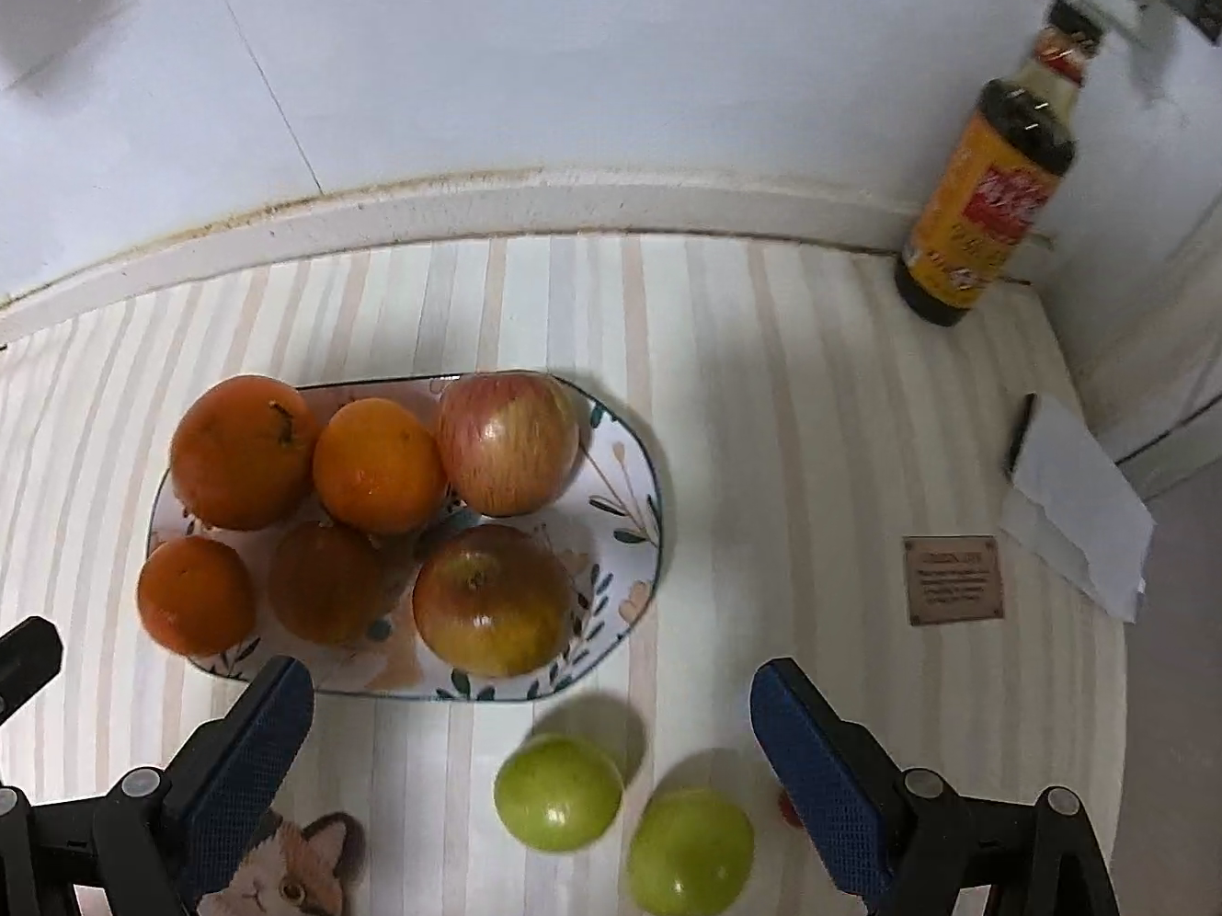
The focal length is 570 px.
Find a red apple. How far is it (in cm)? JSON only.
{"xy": [505, 429], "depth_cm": 22.0}
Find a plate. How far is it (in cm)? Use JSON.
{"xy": [602, 524], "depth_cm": 26.4}
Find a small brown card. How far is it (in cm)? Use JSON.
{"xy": [954, 583], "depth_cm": 24.5}
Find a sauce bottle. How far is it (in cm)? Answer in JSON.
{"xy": [975, 225], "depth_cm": 21.2}
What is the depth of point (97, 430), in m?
0.33
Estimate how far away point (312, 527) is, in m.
0.23
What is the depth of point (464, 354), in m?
0.31
